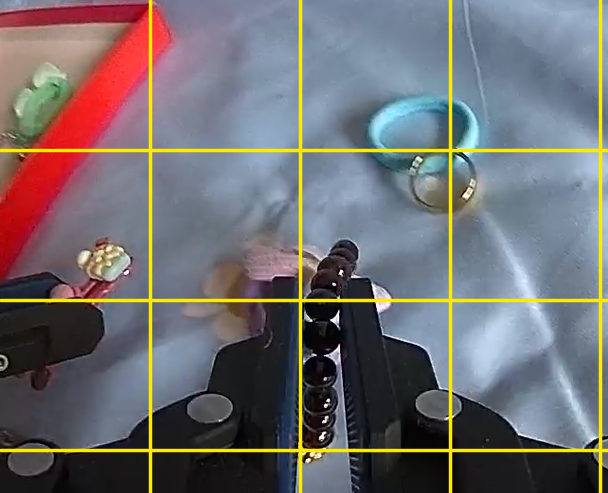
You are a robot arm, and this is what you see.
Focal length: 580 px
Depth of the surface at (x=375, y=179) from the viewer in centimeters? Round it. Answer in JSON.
{"result_cm": 21}
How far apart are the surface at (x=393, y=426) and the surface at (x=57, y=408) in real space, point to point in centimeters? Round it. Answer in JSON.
{"result_cm": 16}
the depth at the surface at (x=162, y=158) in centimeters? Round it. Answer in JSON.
{"result_cm": 26}
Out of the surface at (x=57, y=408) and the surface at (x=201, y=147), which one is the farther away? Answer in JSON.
{"result": "surface at (x=201, y=147)"}
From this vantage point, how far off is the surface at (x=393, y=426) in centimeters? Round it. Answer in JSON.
{"result_cm": 8}
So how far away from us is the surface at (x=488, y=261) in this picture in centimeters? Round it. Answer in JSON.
{"result_cm": 17}
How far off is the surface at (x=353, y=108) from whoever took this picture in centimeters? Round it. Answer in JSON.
{"result_cm": 23}
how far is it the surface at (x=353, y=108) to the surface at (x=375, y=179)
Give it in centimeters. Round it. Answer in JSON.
{"result_cm": 4}
